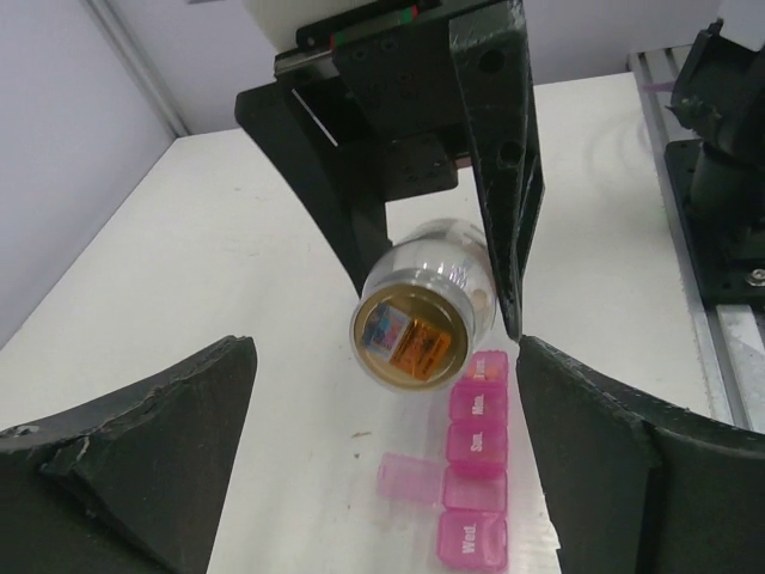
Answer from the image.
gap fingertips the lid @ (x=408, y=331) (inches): 0.4
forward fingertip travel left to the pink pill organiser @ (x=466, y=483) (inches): 0.5
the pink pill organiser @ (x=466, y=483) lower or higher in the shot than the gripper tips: lower
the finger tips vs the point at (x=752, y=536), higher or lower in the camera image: higher
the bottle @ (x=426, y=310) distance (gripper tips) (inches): 0.7
